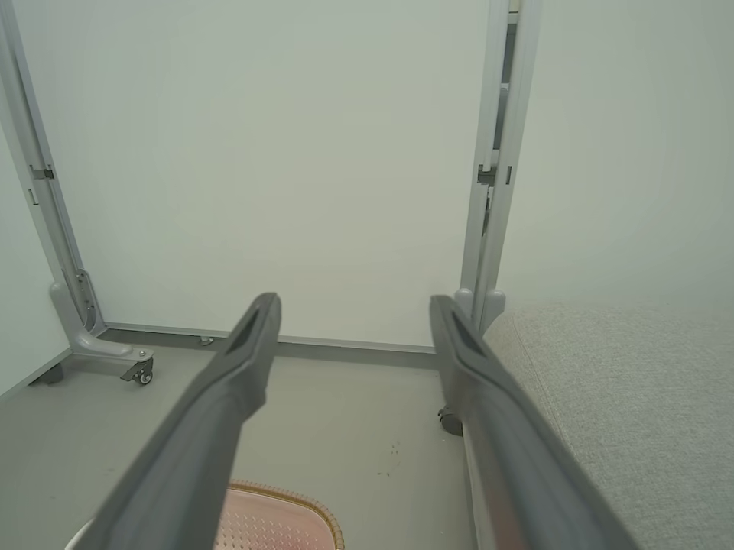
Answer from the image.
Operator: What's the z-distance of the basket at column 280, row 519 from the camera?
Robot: approx. 47.8 centimetres
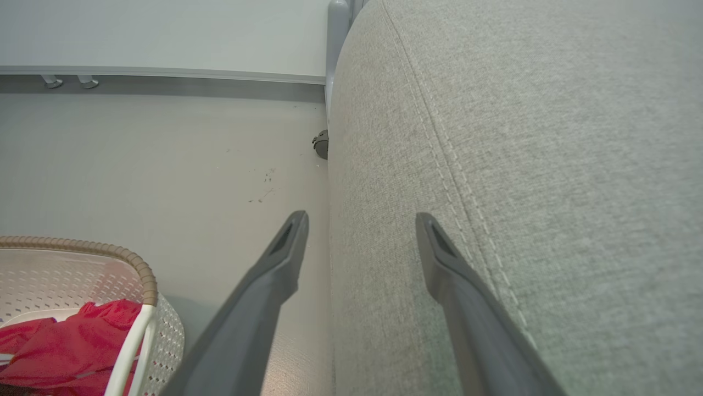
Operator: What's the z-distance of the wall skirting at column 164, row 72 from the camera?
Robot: approx. 58.3 centimetres
